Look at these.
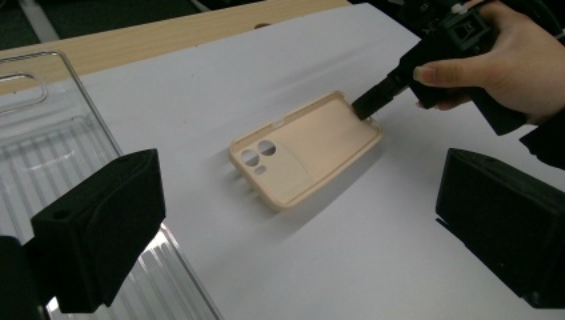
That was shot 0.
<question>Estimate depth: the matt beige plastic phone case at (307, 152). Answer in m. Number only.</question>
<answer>0.298</answer>
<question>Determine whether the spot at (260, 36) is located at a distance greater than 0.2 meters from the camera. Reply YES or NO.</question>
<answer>YES</answer>
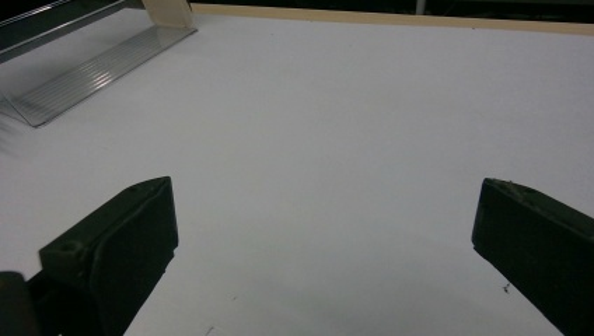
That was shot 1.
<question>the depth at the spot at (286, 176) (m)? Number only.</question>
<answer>0.222</answer>
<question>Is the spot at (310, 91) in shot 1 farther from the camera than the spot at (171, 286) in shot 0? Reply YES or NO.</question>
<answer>YES</answer>
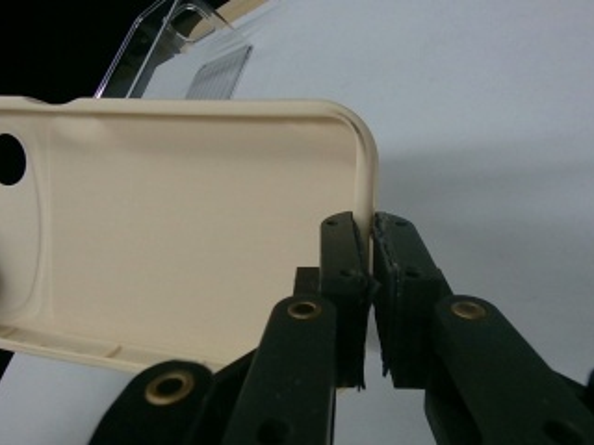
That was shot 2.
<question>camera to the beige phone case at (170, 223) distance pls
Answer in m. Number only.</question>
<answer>0.131</answer>
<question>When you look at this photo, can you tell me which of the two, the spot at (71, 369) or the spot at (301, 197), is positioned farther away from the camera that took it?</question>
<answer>spot at (71, 369)</answer>
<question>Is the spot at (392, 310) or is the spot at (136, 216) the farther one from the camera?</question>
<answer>spot at (136, 216)</answer>
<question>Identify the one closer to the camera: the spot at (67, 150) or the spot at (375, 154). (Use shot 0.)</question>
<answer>spot at (67, 150)</answer>
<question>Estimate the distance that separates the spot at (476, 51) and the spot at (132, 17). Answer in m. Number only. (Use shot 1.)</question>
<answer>0.533</answer>
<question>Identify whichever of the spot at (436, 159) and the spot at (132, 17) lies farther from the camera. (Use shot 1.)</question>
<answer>spot at (132, 17)</answer>
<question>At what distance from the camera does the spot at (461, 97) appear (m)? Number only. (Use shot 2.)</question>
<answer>0.180</answer>
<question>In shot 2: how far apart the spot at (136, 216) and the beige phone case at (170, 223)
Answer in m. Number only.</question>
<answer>0.012</answer>
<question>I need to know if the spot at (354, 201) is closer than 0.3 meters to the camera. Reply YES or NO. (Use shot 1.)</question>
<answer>YES</answer>
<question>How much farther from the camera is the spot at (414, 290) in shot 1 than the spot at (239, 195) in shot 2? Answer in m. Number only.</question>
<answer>0.031</answer>
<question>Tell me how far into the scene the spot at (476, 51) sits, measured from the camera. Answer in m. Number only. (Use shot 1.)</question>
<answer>0.309</answer>
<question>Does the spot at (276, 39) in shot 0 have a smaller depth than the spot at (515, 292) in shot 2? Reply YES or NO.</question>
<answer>NO</answer>
